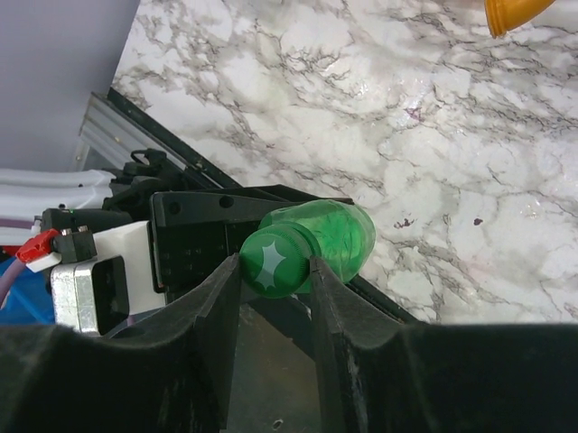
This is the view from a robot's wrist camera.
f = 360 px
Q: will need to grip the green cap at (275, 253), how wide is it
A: Best guess: 0.03m.
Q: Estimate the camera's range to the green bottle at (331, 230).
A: Its depth is about 0.19m.
